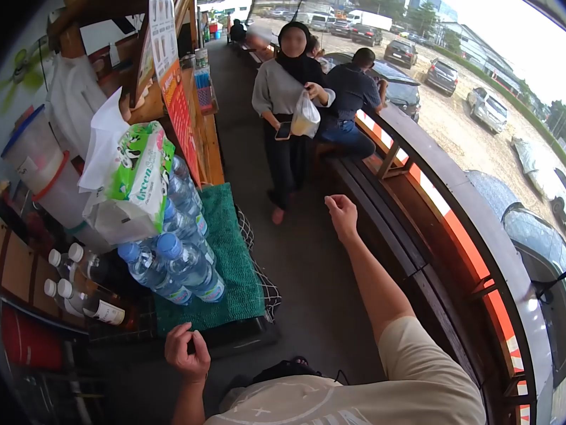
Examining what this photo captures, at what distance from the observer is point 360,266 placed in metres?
0.472

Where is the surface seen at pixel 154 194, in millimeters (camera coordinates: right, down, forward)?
(-160, -23, 236)

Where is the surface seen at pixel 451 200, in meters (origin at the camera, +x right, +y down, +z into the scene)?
(1.210, -0.102, 1.229)

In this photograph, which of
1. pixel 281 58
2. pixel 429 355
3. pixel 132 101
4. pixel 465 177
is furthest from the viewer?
pixel 465 177

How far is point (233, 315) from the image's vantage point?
1.331 feet

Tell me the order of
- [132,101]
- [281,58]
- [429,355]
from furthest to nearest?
1. [281,58]
2. [132,101]
3. [429,355]

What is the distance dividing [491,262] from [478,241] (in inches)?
7.36

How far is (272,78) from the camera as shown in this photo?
103.9 centimetres

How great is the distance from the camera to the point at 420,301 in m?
1.057

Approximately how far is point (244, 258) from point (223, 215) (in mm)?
134

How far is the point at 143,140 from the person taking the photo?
26.8 centimetres

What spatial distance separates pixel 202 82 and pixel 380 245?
1385 mm

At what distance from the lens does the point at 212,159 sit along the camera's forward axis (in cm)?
110.8

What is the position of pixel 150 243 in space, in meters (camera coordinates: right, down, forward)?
(-0.211, 0.047, 0.296)

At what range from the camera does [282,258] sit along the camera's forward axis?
5.647 feet

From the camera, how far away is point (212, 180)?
100.7cm

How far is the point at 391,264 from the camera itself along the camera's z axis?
3.977ft

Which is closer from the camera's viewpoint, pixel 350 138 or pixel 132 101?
pixel 132 101

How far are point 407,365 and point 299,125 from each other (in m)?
0.992

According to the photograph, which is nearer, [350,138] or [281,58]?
[281,58]

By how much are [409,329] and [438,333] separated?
1091mm

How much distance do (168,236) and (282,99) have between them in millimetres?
1082
